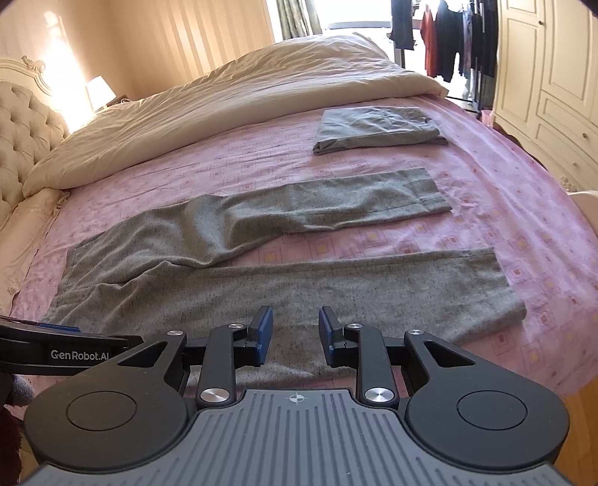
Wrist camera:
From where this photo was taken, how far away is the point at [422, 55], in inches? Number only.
75.6
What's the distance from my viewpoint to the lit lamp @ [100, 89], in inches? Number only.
56.3
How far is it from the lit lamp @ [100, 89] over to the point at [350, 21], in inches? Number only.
92.0
